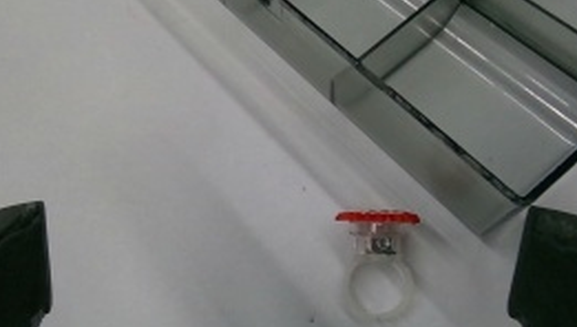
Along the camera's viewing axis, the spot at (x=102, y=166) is 17.5 cm out.
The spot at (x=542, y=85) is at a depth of 16.9 cm.
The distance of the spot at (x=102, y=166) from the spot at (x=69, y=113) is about 3.0 cm.
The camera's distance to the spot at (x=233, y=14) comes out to 19.2 cm.
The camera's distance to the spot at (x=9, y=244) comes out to 6.8 cm.
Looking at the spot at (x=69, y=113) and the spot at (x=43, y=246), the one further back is the spot at (x=69, y=113).
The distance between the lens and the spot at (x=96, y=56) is 19.5 cm.
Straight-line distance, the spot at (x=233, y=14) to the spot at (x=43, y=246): 13.7 cm.
